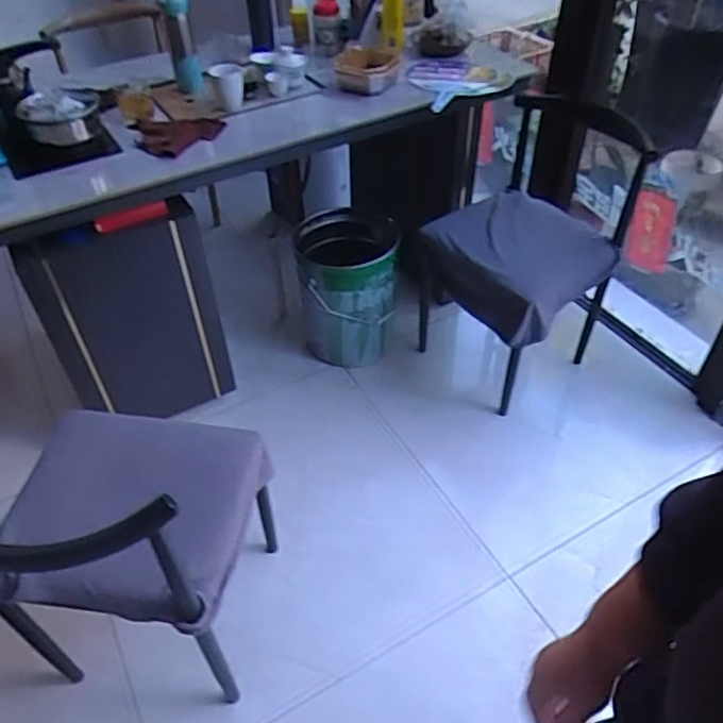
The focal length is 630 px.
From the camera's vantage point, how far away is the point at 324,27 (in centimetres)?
176.9

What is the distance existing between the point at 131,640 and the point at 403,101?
1339 millimetres

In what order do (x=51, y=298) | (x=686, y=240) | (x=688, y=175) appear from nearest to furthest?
(x=51, y=298), (x=686, y=240), (x=688, y=175)

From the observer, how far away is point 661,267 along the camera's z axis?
1.819 metres

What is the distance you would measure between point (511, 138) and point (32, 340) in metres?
1.768

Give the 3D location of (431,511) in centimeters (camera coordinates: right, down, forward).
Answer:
(17.2, 37.1, 155.1)

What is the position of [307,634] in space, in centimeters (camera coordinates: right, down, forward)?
(-11.5, 58.3, 134.3)

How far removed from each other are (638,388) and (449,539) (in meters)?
0.765

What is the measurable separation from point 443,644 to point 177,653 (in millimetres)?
552

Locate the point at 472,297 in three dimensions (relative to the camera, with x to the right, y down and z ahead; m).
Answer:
(0.278, -0.161, 1.571)

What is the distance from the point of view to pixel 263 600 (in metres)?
1.383

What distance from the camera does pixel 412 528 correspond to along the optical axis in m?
1.515

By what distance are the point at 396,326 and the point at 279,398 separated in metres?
0.411

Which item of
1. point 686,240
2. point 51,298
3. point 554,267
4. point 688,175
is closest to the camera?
point 51,298

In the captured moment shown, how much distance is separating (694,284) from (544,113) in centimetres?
74.4

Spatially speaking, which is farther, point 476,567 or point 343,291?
point 343,291

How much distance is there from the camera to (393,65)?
1.531m

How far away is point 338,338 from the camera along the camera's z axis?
1833 mm

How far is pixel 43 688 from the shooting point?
1279mm

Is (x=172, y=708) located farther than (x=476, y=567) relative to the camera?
No

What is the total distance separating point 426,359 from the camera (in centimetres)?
192.1

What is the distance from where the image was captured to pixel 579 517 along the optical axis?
1.537 metres

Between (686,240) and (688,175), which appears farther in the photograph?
(688,175)
